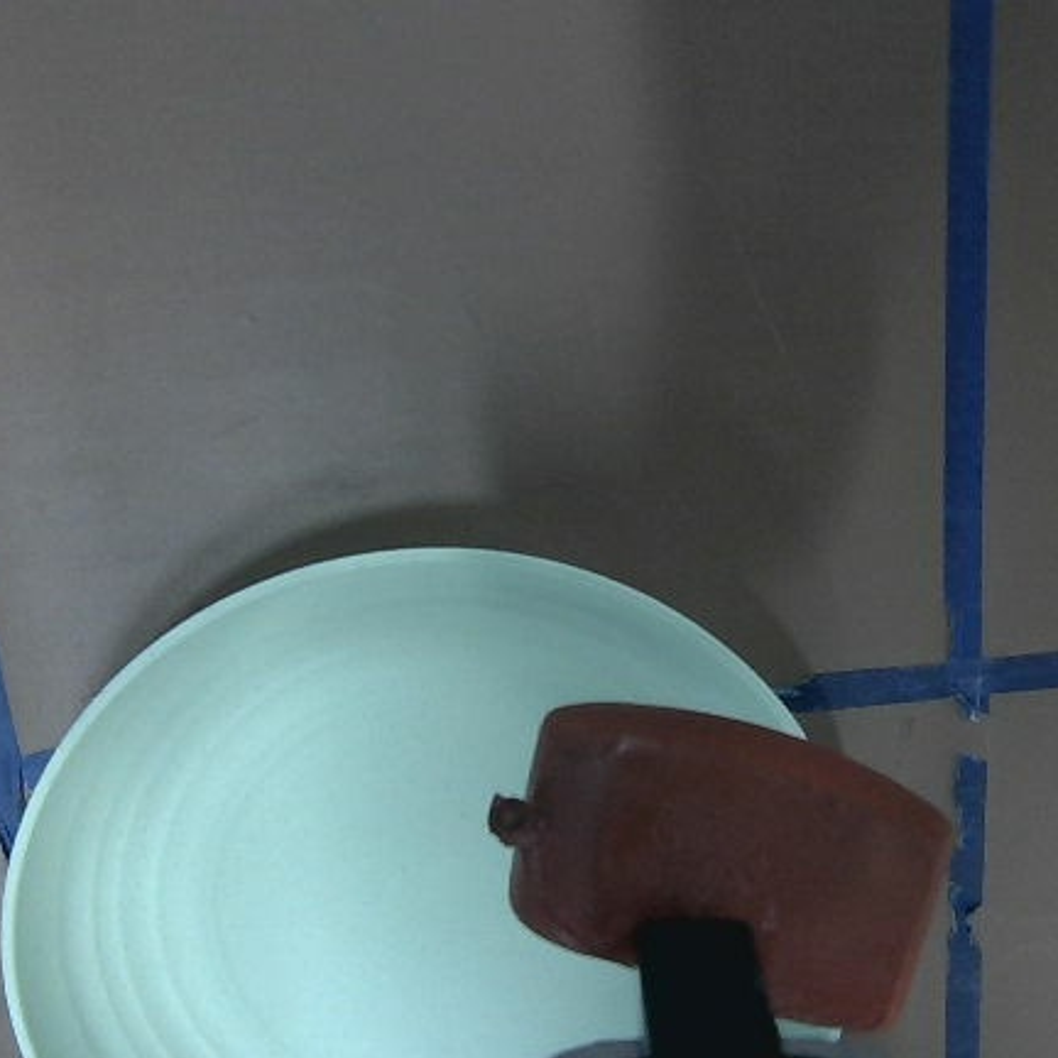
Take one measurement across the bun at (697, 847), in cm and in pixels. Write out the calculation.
Actual size ~ 6.2 cm
Edge pixels: (527, 793), (930, 922)
Size in pixels = sqrt((930 - 527)**2 + (922 - 793)**2) = 423 px
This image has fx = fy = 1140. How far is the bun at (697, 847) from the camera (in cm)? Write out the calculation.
Depth = focal length * actual size / size in pixels = 1140 * 6.2 / 423 = 16.7 cm
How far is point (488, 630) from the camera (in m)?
0.272
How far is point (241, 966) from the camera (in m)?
0.289
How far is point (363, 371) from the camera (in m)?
0.262
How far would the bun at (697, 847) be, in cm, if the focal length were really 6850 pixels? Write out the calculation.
Depth = focal length * actual size / size in pixels = 6850 * 6.2 / 423 = 100.4 cm
